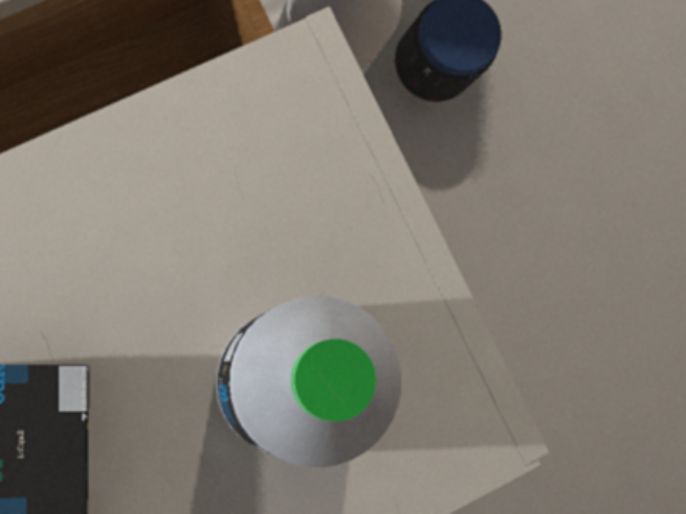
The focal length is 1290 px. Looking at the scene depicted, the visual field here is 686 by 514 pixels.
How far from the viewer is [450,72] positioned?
1.147 meters

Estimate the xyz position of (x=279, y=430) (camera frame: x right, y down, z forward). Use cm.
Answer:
(-2.5, 6.7, 49.6)

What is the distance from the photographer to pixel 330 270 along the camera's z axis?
2.041 ft

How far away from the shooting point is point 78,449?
1.859ft

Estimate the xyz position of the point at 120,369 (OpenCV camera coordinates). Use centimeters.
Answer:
(-10.4, 5.3, 60.1)

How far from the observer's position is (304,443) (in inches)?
19.54

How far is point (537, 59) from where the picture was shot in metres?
1.271

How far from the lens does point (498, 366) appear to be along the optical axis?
0.630 metres

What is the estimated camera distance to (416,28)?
1.158 metres

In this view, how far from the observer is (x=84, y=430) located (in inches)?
22.36

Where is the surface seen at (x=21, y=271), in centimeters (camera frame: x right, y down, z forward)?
(-15.0, 0.7, 59.8)

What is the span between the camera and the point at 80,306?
60.1cm
